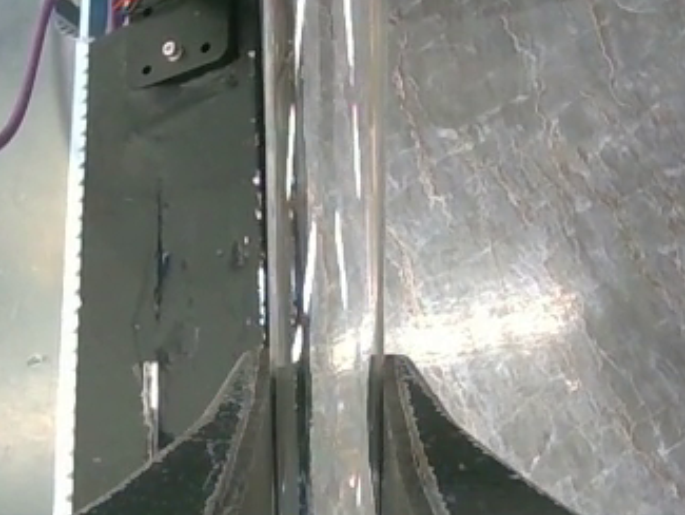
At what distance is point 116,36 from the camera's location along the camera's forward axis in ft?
1.622

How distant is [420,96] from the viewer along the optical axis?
391mm

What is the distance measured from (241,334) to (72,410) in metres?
0.106

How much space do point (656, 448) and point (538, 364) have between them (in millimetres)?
54

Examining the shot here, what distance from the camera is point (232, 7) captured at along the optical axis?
0.454m

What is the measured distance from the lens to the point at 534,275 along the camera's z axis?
1.120 ft

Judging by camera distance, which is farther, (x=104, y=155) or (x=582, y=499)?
(x=104, y=155)

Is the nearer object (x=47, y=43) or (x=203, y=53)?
(x=203, y=53)

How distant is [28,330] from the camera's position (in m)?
0.459

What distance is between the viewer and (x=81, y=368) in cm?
43.2

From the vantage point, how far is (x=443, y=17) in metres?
0.399

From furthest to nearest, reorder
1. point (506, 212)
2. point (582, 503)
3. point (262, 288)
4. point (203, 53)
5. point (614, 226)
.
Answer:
point (203, 53) → point (262, 288) → point (506, 212) → point (614, 226) → point (582, 503)

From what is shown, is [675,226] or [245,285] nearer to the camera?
[675,226]

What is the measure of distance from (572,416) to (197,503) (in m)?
0.259

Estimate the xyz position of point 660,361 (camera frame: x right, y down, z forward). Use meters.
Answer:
(0.120, 0.039, 0.309)

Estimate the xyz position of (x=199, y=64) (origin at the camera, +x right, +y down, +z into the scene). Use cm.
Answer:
(-7.8, -10.5, 44.9)

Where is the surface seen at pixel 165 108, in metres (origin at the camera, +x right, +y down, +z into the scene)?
(-0.099, -0.083, 0.460)

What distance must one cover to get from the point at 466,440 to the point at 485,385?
241 mm

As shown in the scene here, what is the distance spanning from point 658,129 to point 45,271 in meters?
0.331

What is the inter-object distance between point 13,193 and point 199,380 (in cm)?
19.2

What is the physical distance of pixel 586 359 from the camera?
1.055 feet

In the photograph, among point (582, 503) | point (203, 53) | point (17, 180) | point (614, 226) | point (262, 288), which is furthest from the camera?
point (17, 180)

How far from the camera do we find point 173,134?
0.452 m
